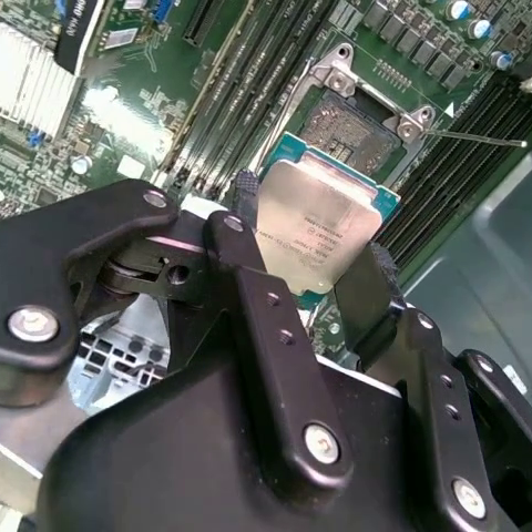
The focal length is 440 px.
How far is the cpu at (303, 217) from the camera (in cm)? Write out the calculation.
Physical size ≈ 4.2 cm
Edges: (259, 185), (356, 256)
Size in pixels = √((356 - 259)² + (256 - 185)²) = 120 px
Depth = focal length × physical size / size in pixels = 440 × 4.2 / 120 = 15.4 cm
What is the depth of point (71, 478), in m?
0.050
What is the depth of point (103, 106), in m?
0.236
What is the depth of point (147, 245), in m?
0.099
